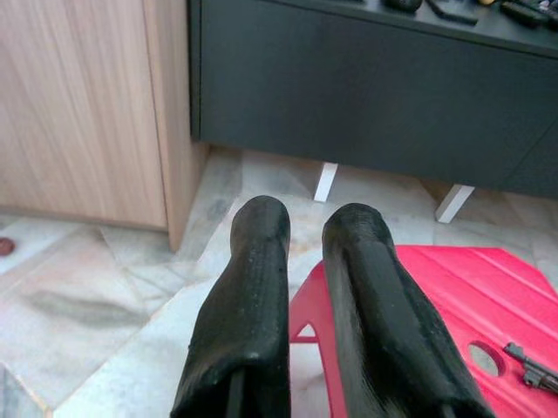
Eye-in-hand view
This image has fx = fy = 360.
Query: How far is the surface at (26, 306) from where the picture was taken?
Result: 28.5 inches
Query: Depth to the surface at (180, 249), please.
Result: 34.7 inches
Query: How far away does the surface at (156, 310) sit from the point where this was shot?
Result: 30.1 inches
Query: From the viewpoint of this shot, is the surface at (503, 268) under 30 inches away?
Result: yes
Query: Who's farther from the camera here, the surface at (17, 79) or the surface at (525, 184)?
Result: the surface at (525, 184)
